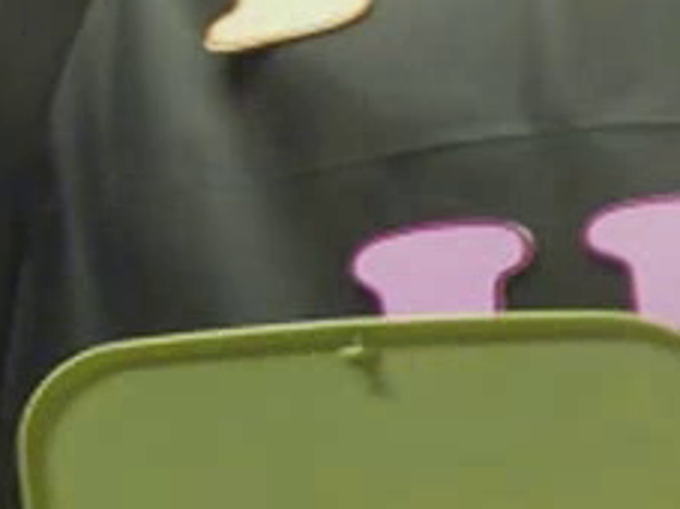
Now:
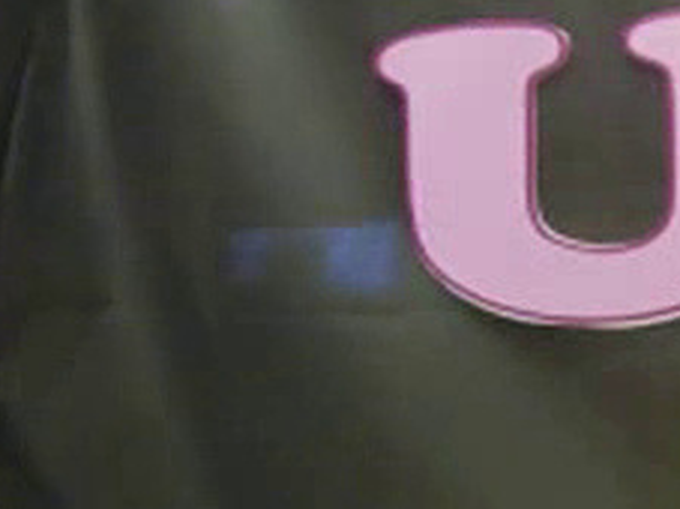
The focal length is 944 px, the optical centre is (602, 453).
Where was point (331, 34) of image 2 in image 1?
[308, 238]
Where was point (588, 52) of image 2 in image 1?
[551, 249]
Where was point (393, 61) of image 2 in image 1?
[368, 265]
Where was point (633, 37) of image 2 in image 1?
[593, 231]
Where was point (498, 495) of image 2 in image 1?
out of view
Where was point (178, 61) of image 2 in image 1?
[165, 268]
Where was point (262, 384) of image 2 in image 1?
out of view
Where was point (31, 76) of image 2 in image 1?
[27, 279]
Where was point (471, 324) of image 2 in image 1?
out of view
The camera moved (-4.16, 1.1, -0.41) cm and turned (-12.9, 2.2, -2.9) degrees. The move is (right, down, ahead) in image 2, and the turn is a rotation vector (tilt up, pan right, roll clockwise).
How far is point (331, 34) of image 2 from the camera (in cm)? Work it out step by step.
In image 1: (308, 238)
Lens distortion: too large to triangulate
Estimated depth ≈ 68.6 cm
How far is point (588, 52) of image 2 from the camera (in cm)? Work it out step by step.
In image 1: (551, 249)
Lens distortion: too large to triangulate
Estimated depth ≈ 64.4 cm
